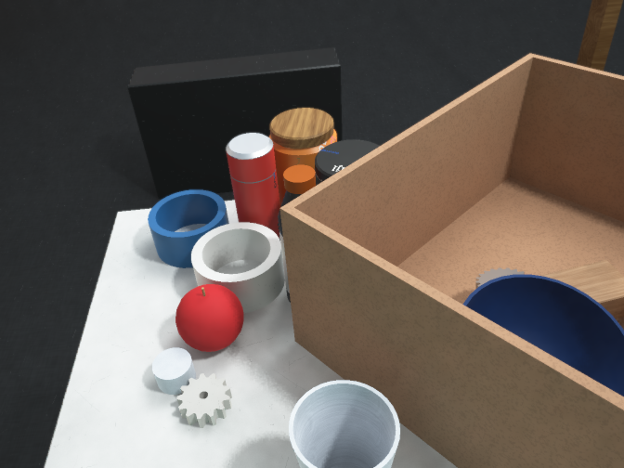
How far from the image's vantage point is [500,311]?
1.750 ft

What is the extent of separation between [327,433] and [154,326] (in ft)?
0.814

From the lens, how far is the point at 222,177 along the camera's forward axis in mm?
2021

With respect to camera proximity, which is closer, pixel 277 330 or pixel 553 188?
pixel 277 330

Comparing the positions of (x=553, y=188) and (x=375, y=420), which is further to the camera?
(x=553, y=188)

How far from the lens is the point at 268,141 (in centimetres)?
63.1

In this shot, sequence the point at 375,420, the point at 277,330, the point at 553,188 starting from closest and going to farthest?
the point at 375,420, the point at 277,330, the point at 553,188

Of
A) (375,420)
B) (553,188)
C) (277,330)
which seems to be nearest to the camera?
(375,420)

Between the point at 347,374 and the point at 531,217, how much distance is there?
1.085ft

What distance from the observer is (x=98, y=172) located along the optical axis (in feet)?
7.297

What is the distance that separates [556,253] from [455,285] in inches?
5.08

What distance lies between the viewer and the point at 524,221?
70.5 centimetres

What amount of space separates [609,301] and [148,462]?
1.480ft

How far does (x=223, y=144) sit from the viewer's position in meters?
1.936

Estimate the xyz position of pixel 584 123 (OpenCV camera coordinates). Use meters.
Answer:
(0.313, -0.128, 0.668)

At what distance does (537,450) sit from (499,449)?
36 mm

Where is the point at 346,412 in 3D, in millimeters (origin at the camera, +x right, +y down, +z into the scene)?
(27, 137, 440)

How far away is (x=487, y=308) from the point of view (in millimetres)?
526

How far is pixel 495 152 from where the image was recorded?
713 mm

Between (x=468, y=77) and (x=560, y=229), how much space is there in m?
2.151

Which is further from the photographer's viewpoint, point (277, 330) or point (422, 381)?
point (277, 330)

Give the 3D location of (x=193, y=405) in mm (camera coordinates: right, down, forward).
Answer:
(-107, 155, 512)

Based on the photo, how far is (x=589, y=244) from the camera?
2.188 ft
